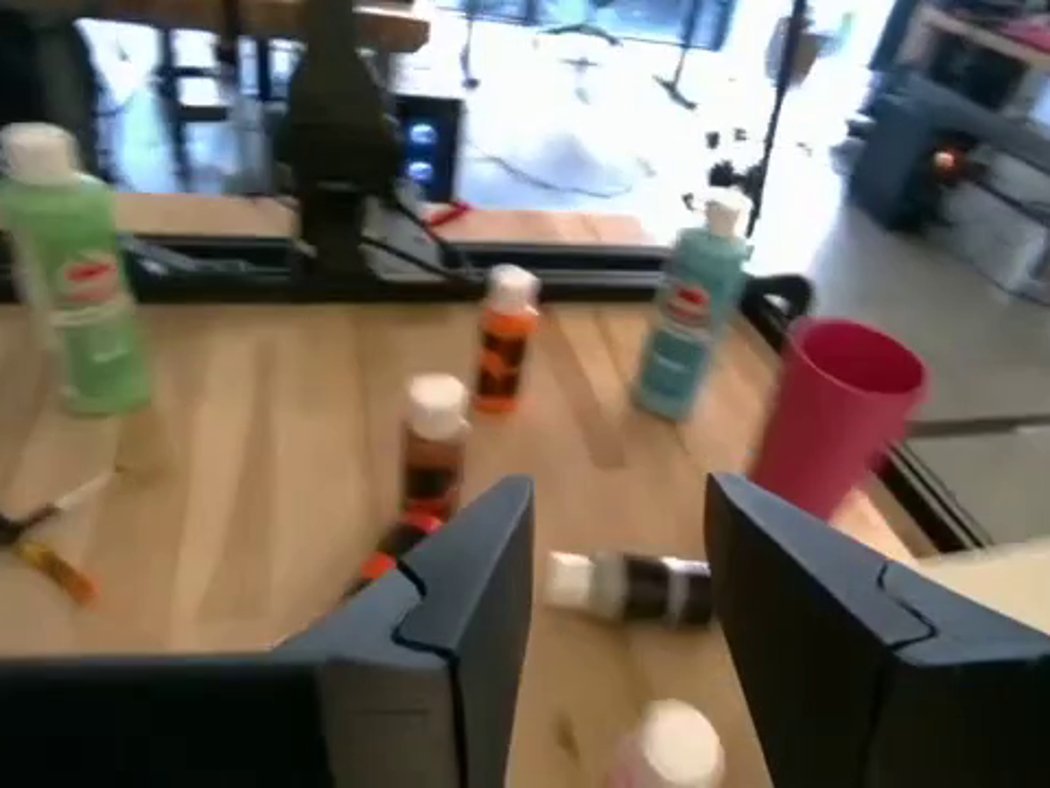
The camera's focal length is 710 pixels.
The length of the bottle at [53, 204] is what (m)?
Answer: 0.16m
